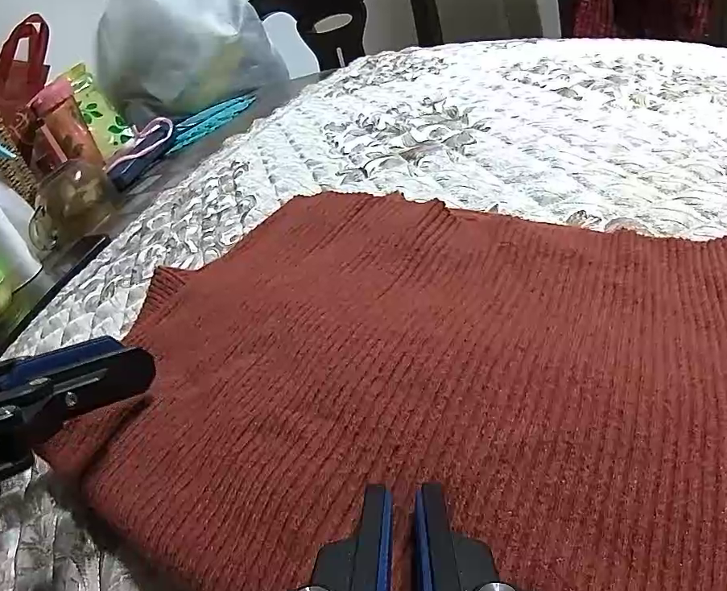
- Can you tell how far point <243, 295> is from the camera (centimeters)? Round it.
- 22 cm
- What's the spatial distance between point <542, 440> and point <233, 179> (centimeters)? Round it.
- 37 cm
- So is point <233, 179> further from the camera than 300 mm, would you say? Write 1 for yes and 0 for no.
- 1
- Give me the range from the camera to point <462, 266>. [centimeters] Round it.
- 20 cm
